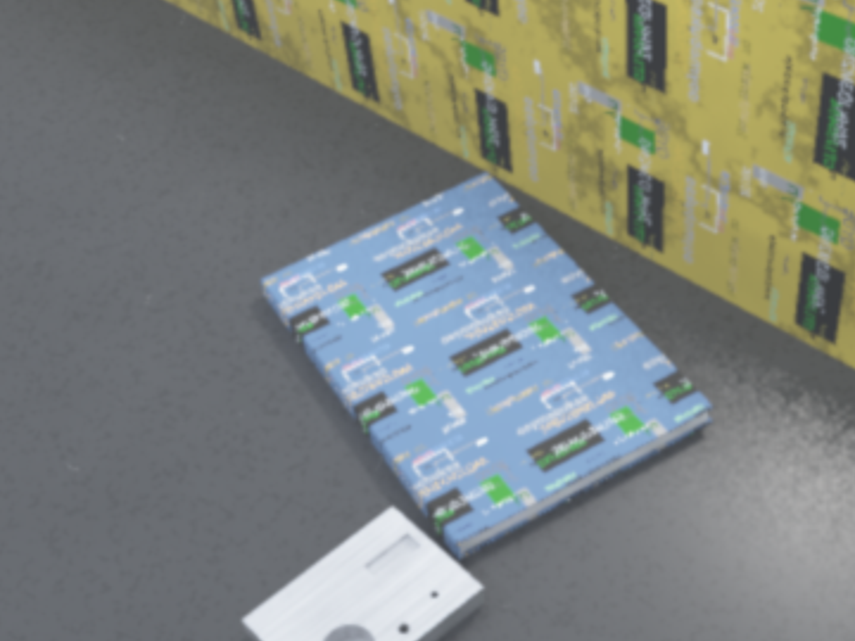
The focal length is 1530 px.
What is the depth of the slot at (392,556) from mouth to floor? roughly 3 mm
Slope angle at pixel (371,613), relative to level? roughly 1°
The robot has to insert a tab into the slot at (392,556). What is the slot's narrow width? roughly 11 mm
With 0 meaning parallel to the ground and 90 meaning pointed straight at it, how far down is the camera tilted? roughly 46°
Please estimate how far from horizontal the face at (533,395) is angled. roughly 0°
